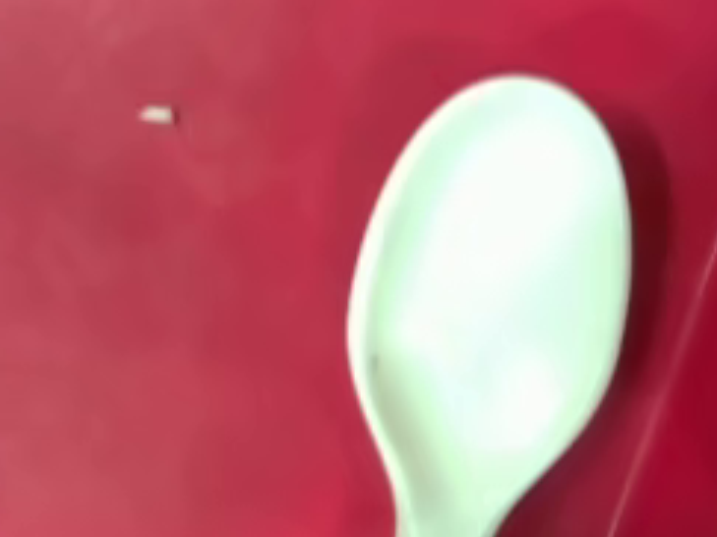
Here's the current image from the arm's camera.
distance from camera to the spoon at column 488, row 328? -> 11.6 cm
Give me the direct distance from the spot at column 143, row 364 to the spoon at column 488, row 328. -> 5.1 cm
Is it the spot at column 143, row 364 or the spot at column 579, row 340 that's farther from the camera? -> the spot at column 143, row 364
